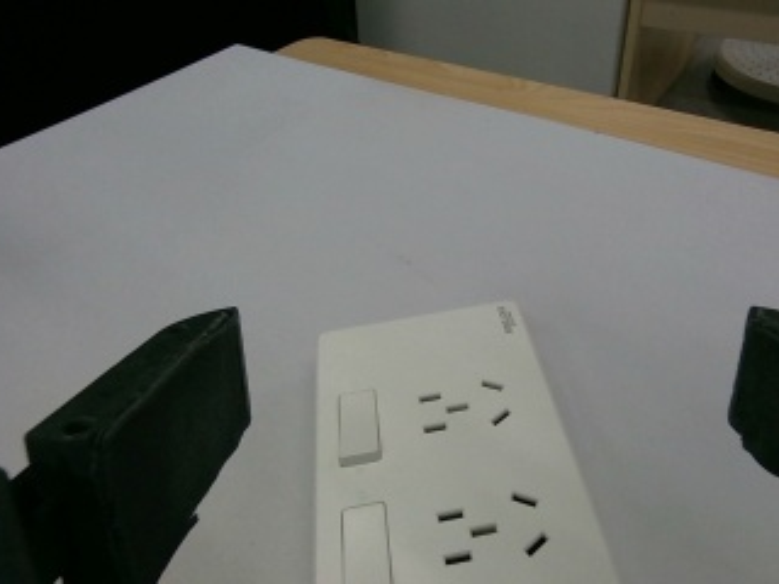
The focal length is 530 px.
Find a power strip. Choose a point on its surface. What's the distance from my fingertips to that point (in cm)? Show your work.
Where the fingertips would meet: pixel (484, 322), depth ≈ 11.2 cm
Power strip: pixel (456, 500), depth ≈ 16.4 cm
Forward = object depth - fingertip depth = 16.4 - 11.2 = 5.2 cm
Right of the fingertips ≈ -0.4 cm
Down from the fingertips ≈ 5.8 cm
Total distance = sqrt(forward^2 + right^2 + down^2) = sqrt(5.2^2 + (-0.4)^2 + 5.8^2) = 7.8 cm
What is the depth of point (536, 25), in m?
1.347
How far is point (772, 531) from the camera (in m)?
0.172
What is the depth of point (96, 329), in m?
0.267
